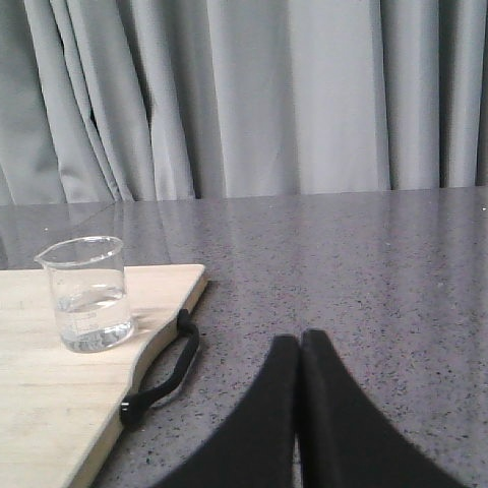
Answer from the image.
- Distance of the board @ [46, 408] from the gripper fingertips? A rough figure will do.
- about 8 inches
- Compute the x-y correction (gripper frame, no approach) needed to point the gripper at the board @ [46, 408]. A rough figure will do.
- left 5 inches, then down 4 inches
